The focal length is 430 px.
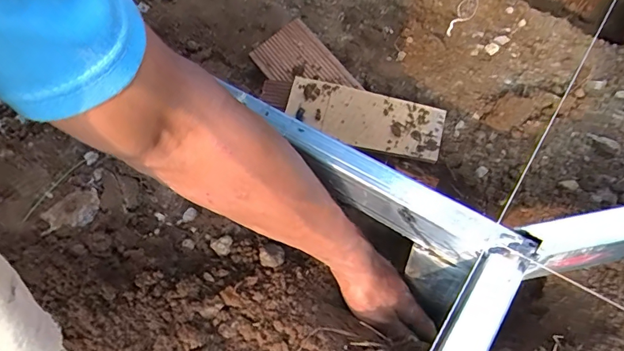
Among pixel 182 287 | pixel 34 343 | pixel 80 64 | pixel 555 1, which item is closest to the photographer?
pixel 80 64

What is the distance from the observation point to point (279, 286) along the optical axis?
424mm

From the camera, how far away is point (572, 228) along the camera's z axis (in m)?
0.34

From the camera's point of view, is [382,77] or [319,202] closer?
[319,202]

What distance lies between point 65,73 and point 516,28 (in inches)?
23.10

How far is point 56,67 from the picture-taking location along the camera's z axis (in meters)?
0.19

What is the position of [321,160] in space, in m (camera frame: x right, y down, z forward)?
(0.009, -0.014, 0.397)

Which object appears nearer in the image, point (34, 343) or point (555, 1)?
point (34, 343)

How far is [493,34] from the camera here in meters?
0.59

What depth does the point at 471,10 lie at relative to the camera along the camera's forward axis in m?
0.60

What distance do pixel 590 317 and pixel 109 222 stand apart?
0.50m

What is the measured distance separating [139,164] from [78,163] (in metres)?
0.31

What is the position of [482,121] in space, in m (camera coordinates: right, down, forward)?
(0.199, -0.064, 0.499)

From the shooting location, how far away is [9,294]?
0.749 ft

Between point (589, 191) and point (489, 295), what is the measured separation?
228mm

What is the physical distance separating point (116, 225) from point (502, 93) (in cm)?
48.0

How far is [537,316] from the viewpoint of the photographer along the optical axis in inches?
17.39

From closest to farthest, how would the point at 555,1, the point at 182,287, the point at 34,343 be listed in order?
1. the point at 34,343
2. the point at 182,287
3. the point at 555,1

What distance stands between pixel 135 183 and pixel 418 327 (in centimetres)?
36.5

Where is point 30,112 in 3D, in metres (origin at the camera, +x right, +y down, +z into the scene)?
(-0.132, -0.029, 0.199)

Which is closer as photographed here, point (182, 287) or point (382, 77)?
point (182, 287)

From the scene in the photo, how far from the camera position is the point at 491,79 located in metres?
0.54

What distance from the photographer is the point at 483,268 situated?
328 mm
